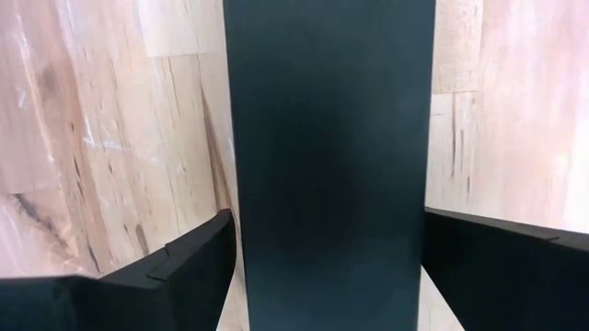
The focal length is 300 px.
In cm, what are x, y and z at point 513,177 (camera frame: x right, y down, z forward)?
(9.8, 0.5, 13.4)

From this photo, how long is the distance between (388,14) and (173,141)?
0.093 m

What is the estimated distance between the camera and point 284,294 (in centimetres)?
9.4

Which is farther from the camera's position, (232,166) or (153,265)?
(232,166)

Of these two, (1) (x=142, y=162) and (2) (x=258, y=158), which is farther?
(1) (x=142, y=162)

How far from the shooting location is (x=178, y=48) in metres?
0.117

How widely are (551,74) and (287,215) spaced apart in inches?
5.02

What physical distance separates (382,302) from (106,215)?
0.119m

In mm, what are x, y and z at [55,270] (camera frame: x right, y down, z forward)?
(-109, 47, 135)

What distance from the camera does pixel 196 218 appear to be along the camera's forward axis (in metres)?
0.132

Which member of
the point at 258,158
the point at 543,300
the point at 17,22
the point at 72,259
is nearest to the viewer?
the point at 543,300

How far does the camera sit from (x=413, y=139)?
86 mm

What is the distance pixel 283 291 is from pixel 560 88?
14.1cm

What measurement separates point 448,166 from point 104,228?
15.5 centimetres

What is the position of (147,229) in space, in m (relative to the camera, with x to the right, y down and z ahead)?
(-0.066, 0.028, 0.132)

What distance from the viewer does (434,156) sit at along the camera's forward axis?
13.0 centimetres

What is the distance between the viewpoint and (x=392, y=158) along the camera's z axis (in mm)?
87

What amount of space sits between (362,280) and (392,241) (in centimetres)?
1.6

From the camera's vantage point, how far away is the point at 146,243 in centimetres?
13.4

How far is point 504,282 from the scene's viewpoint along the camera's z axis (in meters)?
0.070

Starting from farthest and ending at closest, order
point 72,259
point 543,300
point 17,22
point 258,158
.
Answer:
point 72,259
point 17,22
point 258,158
point 543,300

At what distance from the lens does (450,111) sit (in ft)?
0.415

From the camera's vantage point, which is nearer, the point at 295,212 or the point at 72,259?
the point at 295,212
